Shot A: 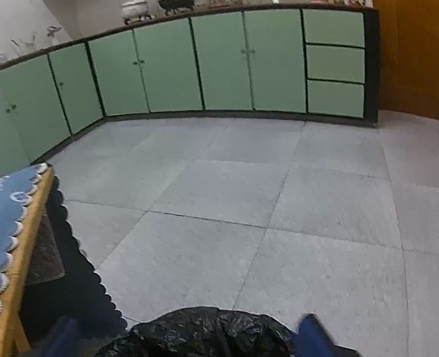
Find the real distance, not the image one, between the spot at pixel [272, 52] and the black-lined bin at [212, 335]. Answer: about 1.86 m
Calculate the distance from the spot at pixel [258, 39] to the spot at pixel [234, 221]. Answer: about 1.31 m
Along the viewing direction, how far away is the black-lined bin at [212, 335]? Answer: about 0.40 m
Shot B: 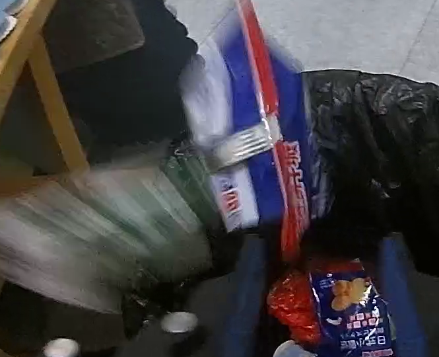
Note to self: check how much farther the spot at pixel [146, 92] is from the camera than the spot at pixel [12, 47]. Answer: about 0.47 m
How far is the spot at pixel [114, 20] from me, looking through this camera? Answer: about 0.56 m
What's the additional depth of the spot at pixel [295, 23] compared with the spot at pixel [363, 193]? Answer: about 0.53 m
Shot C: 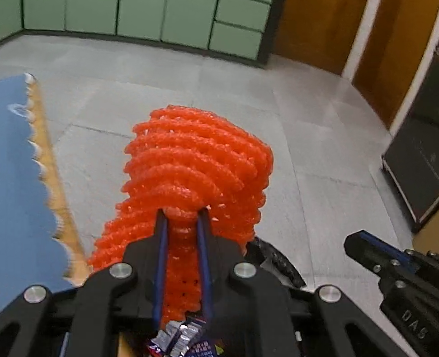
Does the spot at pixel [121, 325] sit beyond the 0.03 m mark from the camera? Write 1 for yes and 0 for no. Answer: 1
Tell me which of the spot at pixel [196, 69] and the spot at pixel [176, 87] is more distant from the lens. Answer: the spot at pixel [196, 69]
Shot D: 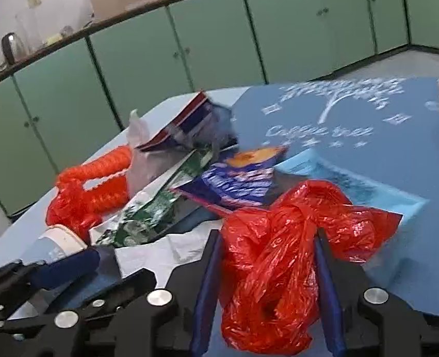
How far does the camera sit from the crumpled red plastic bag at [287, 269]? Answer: about 0.11 m
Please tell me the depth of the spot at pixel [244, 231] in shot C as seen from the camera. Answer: about 0.15 m
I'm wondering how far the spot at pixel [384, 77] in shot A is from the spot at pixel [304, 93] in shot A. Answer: about 0.82 m
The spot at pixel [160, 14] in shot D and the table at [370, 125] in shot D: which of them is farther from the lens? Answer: the spot at pixel [160, 14] in shot D
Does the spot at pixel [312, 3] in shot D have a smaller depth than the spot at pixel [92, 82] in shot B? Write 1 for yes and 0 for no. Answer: 0
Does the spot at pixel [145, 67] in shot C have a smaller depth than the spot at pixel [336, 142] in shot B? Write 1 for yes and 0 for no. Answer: 0
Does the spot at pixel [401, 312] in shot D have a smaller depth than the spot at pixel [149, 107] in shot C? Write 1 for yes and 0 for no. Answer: 1
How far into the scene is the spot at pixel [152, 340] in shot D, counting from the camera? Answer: about 0.07 m
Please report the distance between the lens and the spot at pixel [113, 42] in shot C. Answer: about 1.87 m
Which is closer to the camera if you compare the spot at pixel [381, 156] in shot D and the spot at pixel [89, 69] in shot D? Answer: the spot at pixel [381, 156] in shot D
